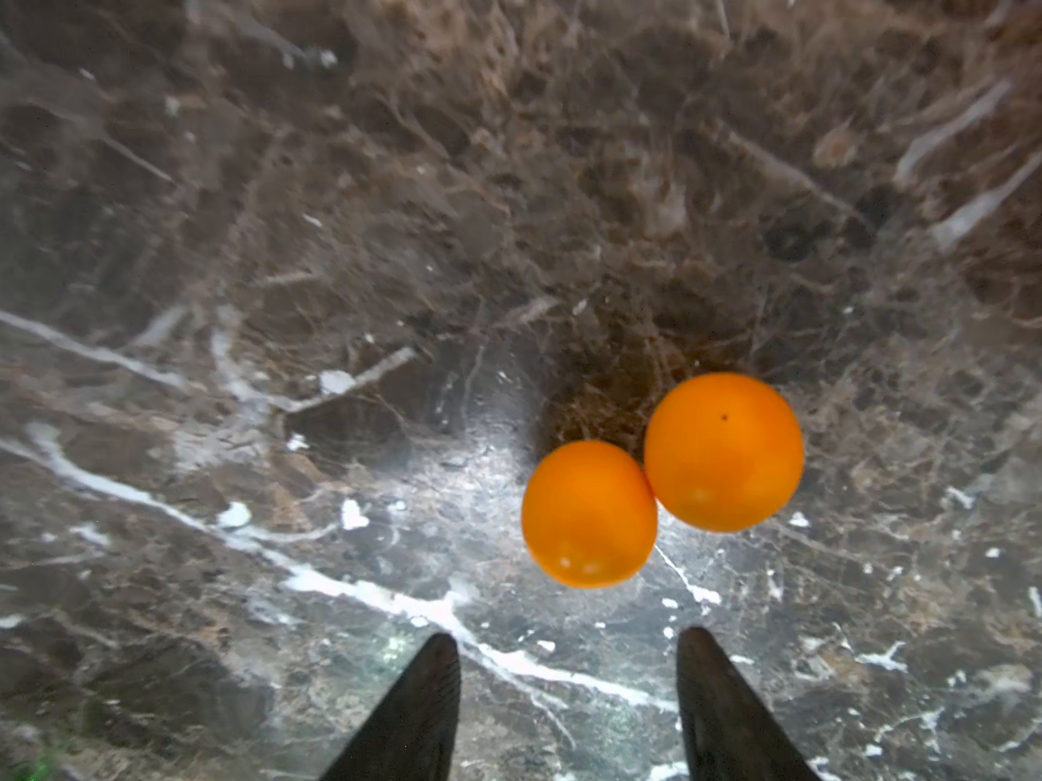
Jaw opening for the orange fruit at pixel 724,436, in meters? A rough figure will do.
around 0.03 meters

